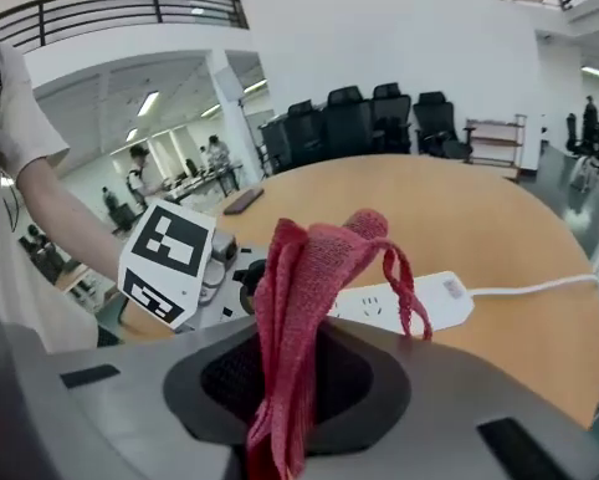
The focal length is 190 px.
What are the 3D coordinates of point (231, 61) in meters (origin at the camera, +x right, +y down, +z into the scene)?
(-1.254, -3.312, 2.480)

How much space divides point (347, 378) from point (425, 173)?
1.928 feet

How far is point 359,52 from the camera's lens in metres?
1.726

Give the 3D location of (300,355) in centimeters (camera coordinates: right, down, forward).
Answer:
(0.1, 5.3, 8.1)

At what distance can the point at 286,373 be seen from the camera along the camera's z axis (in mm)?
81

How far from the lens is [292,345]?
8.1 cm

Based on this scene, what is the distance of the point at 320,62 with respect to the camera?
6.664 ft

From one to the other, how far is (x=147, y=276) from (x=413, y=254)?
12.41 inches

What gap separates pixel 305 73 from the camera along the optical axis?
7.327 ft

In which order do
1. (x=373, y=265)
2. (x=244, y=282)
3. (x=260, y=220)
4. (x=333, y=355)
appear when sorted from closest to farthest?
(x=333, y=355)
(x=244, y=282)
(x=373, y=265)
(x=260, y=220)

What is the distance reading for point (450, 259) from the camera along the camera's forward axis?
0.234 metres

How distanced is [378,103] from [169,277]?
2556mm

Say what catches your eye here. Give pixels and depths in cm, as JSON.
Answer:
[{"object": "red cloth", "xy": [310, 274], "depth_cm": 8.6}]

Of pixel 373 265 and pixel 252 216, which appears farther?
pixel 252 216

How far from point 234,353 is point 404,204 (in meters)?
0.414

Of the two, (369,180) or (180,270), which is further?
(369,180)

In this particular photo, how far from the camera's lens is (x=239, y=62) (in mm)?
2630

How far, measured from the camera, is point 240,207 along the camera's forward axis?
1.812 feet
